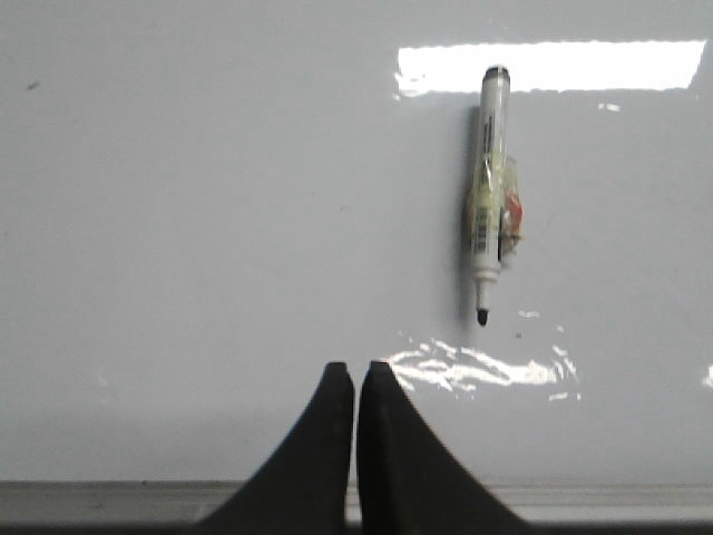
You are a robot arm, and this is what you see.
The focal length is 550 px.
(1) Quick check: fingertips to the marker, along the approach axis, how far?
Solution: Around 0.175 meters
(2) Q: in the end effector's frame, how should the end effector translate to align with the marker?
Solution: 0.069 meters to the right and 0.006 meters up
